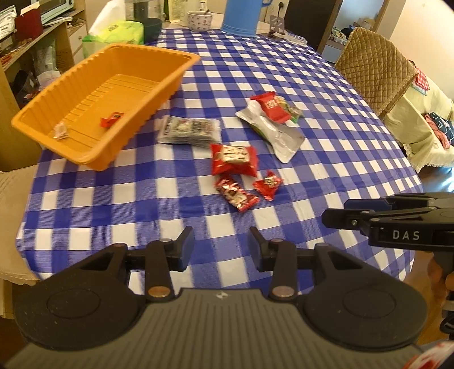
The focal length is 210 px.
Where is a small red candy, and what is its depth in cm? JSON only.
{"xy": [267, 186], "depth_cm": 25.6}
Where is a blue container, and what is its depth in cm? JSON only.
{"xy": [241, 14], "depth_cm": 55.4}
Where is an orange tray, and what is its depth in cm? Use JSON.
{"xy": [131, 80], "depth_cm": 36.3}
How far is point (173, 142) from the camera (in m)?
0.28
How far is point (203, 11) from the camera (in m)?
0.57
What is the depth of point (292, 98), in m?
0.41
